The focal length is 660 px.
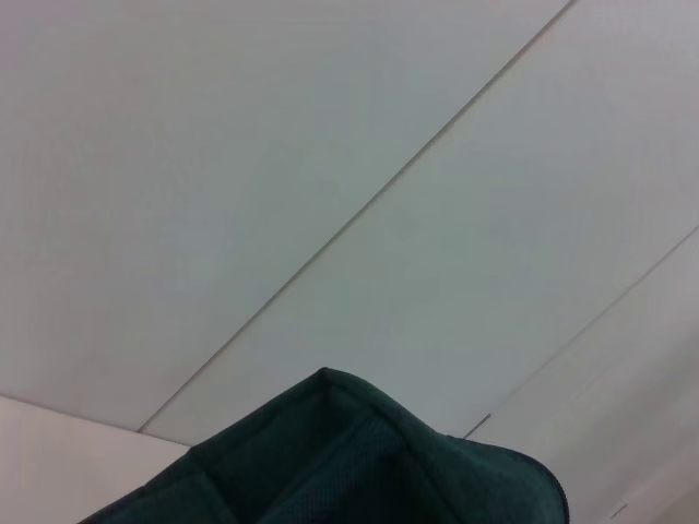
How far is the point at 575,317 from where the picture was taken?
0.68 metres

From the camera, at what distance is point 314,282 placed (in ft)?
1.49

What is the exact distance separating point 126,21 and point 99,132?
54 millimetres

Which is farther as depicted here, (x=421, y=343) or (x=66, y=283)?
(x=421, y=343)

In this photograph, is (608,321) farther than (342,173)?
Yes

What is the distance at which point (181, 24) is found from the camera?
302mm

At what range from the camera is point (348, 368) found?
542 mm

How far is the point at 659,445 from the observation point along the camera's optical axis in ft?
3.77

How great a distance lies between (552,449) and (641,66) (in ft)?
1.91

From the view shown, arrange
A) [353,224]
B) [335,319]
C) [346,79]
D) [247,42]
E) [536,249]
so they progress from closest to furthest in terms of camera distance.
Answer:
1. [247,42]
2. [346,79]
3. [353,224]
4. [335,319]
5. [536,249]

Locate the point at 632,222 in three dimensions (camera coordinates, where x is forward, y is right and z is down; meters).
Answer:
(0.611, 0.264, -0.039)

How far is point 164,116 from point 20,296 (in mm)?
124

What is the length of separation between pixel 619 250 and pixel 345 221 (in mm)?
331

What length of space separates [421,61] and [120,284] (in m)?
0.21

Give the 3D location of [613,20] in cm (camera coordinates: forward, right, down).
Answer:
(43.3, 17.4, -15.8)

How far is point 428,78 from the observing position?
0.39 metres

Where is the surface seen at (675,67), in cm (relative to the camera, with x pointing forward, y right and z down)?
(49.5, 24.5, -14.6)

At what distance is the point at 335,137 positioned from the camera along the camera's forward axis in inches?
15.14

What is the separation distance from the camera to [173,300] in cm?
40.4

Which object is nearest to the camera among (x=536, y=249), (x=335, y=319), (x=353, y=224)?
(x=353, y=224)

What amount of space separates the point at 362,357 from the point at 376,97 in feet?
0.77

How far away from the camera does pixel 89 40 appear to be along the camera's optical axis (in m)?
0.29

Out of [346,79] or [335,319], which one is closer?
[346,79]
